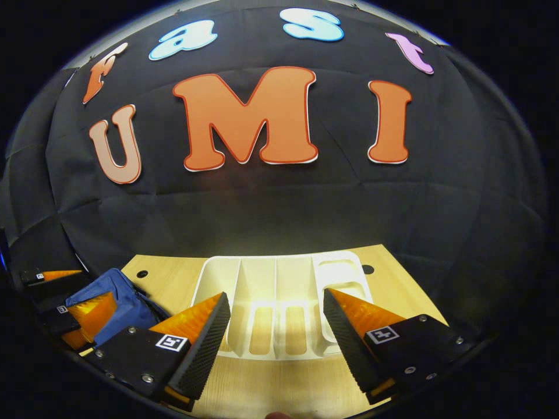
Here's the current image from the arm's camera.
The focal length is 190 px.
**When you look at this picture and think about how far things are from the camera, which would you say is nearer, the table seen at <173, 276> or the schoolbag seen at <122, 305>?**
the schoolbag

**How distant is the table seen at <173, 276> from the point at <279, 80>? A rough figure will do.**
76 centimeters

**hey which is further back, the point at <169, 160> or the point at <219, 318>**
the point at <169, 160>

**Estimate the distance between the camera and the point at <279, 80>. A rough figure will do.**
35 centimeters

**Report the point-to-point distance between the point at <219, 318> and the schoolbag seen at <122, 305>. A rough figure will do.**
44 centimeters

**How far is the point at <158, 164> to the point at <325, 215>? A rough figure will do.**
54 centimeters

**Identify the one closer to the camera: the point at <197, 166> or the point at <325, 215>.**
the point at <197, 166>

